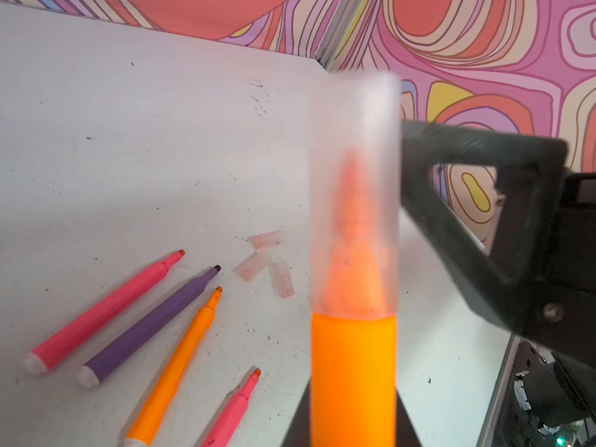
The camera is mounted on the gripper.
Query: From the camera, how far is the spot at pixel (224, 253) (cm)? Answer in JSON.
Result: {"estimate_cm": 34.1}
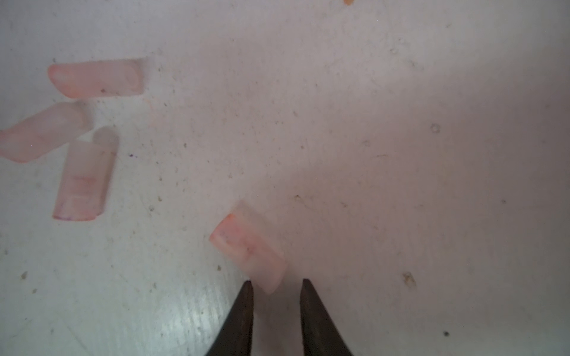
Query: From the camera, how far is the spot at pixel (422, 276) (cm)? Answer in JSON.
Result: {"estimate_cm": 9.6}
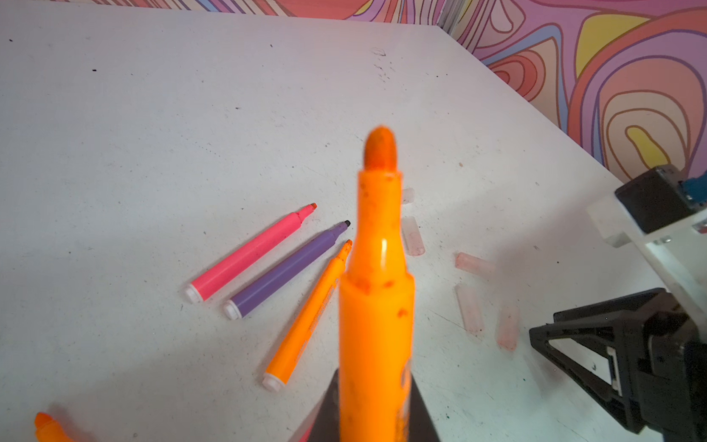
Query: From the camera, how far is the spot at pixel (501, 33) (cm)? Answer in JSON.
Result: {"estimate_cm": 64.0}
